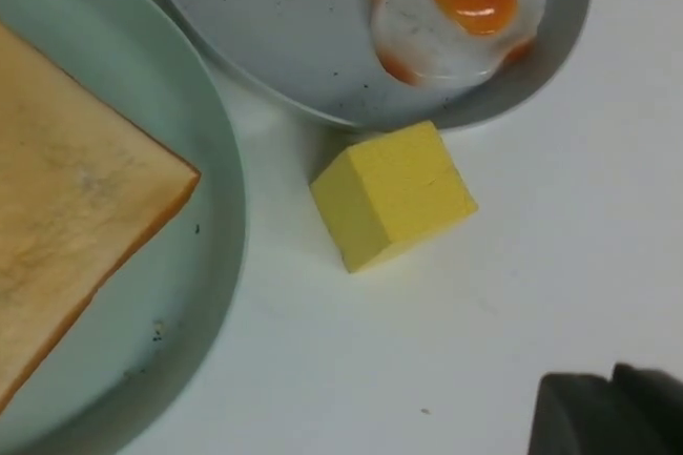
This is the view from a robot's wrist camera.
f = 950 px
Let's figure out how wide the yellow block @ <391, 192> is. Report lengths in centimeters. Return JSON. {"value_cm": 4.7}
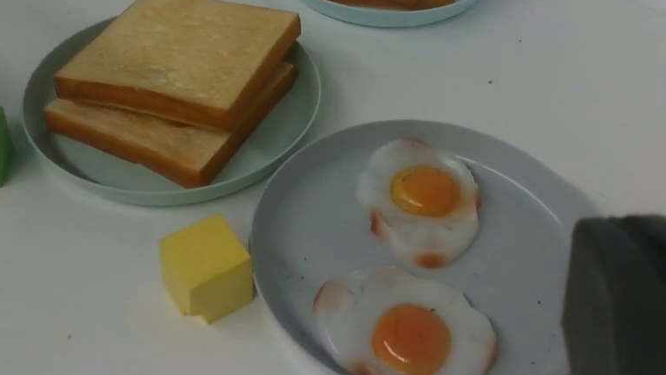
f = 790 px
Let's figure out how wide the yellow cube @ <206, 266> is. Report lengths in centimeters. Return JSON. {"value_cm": 4.6}
